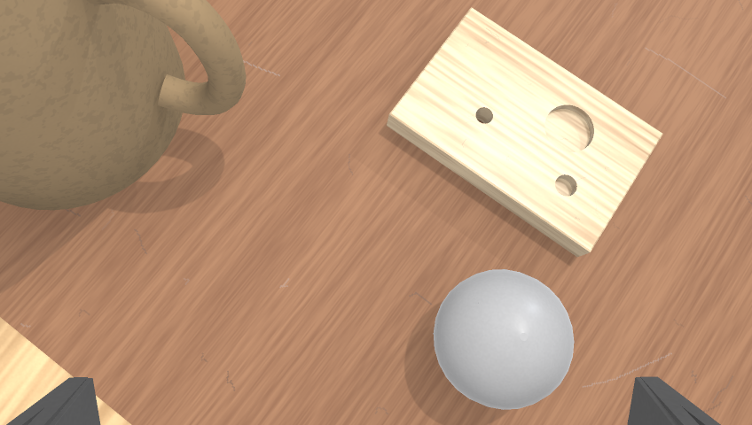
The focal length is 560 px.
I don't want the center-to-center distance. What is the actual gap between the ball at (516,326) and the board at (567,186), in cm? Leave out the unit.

2

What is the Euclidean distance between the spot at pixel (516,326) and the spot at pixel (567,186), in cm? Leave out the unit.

7

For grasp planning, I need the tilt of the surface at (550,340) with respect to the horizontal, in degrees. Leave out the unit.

23

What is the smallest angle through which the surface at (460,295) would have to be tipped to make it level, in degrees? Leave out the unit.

66

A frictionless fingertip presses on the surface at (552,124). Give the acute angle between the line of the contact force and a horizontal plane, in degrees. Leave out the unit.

90

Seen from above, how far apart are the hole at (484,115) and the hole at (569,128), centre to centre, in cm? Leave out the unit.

3

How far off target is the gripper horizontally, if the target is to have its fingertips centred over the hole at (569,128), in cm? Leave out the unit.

11

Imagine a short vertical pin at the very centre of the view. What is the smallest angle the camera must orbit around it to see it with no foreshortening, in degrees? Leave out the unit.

76

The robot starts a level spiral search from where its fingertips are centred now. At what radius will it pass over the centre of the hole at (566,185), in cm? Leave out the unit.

9

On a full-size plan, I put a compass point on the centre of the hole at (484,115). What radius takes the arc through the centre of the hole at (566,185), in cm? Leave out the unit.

4

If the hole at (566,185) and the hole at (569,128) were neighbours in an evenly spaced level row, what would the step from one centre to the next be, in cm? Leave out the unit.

2

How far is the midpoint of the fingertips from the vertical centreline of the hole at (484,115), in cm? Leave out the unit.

10

